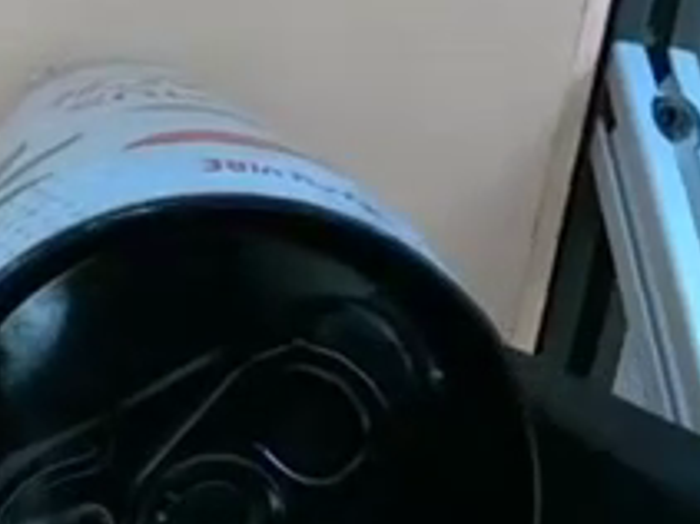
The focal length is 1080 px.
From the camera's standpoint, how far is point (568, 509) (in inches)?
3.68

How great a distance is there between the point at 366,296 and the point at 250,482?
0.058 feet

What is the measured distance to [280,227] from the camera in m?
0.084

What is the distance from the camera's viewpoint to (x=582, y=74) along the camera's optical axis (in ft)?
0.911

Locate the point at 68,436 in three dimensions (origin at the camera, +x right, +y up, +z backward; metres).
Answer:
(-0.022, -0.014, -0.083)

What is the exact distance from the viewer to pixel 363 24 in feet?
0.838

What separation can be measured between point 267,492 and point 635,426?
0.099 ft

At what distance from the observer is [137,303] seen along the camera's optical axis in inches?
3.26

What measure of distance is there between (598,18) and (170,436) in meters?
0.211

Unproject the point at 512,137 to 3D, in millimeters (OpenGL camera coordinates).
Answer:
(38, 31, -277)

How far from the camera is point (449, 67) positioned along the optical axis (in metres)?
0.267

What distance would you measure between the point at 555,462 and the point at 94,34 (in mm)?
167

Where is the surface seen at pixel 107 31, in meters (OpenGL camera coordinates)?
(-0.053, 0.051, -0.231)

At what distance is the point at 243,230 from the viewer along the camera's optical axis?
84mm

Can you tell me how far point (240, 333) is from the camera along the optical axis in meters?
0.085

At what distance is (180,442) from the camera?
85 mm

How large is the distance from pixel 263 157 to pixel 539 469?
35mm
